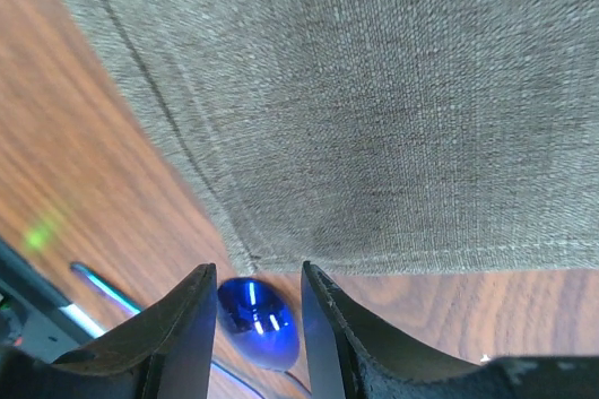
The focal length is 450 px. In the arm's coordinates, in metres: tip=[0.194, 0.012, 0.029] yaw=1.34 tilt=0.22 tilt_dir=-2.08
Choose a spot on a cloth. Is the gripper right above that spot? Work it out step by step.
Cloth: pixel (383, 105)
Spot straight below the gripper: (269, 223)
Gap right in the picture ~ 0.030 m
Gap up in the picture ~ 0.055 m
Picture right, in the arm's axes = (cos(yaw), sin(yaw)) = (cos(1.34), sin(1.34)) = (0.229, 0.973)
Picture up, in the arm's axes = (-sin(yaw), cos(yaw)) = (-0.973, 0.229)
Move = gap right * picture right + gap up * picture up = 0.030 * (0.229, 0.973) + 0.055 * (-0.973, 0.229) = (-0.047, 0.042) m
Goal = tip + move = (0.194, 0.012) + (-0.047, 0.042) = (0.147, 0.054) m
Distance to move = sqrt((-0.047)**2 + 0.042**2) = 0.063 m
Lined up (within 0.02 m)? 0.063 >= 0.02, so no
